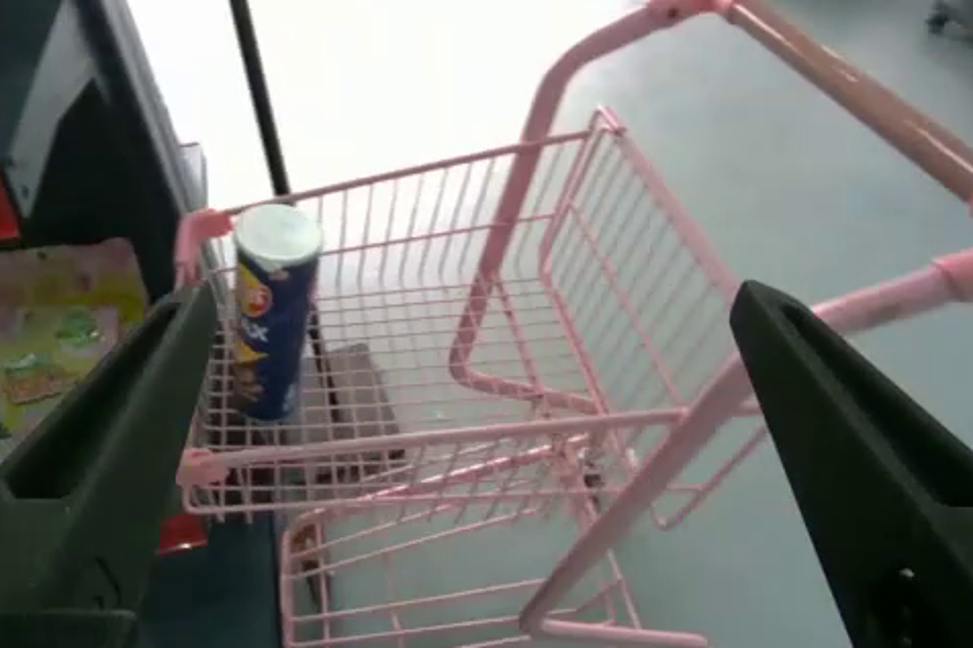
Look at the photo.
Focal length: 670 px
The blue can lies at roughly 20.9 in from the camera.
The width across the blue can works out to 2.2 in.
